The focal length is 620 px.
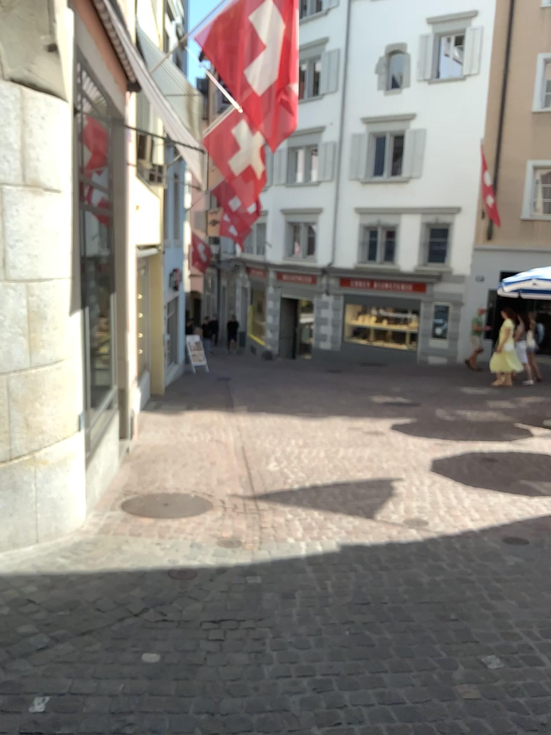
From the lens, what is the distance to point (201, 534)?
4.15m

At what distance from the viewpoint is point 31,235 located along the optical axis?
349 centimetres

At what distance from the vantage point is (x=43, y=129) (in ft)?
11.3

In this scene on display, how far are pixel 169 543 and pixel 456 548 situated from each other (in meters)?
1.85

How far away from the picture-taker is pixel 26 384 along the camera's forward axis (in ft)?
11.6

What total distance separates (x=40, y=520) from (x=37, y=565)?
1.20 ft

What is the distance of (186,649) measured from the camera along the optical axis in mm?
2727

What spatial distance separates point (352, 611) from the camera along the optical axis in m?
3.11

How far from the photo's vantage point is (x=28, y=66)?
3279 mm

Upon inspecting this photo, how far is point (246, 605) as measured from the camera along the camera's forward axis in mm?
3156

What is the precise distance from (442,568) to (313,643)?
1.20 metres

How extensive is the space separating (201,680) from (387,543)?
6.29 ft

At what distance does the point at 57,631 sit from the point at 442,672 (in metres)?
1.70

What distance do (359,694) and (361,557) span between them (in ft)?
4.74

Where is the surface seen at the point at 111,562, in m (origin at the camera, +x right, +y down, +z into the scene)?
(-0.96, 1.15, 3.59)

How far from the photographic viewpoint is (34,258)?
3.55 metres

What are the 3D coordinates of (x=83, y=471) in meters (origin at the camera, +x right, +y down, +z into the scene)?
(-1.33, 0.72, 4.25)

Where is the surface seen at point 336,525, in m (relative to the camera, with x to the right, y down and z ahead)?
(0.42, 1.14, 4.42)
